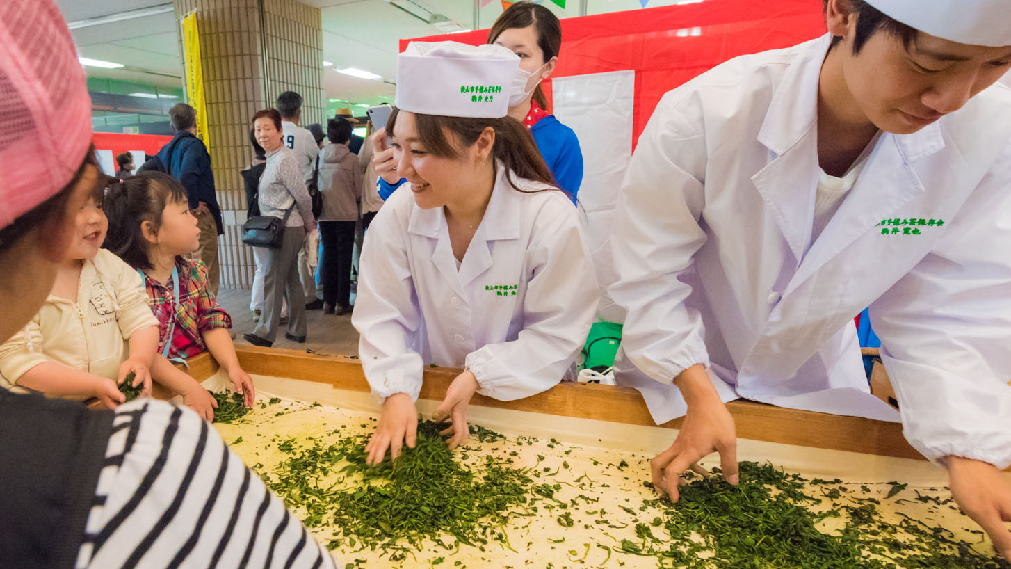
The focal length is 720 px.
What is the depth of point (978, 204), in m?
1.41
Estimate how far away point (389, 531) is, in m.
1.31
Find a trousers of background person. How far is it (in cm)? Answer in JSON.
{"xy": [283, 287], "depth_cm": 443.3}
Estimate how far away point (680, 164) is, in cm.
150.6
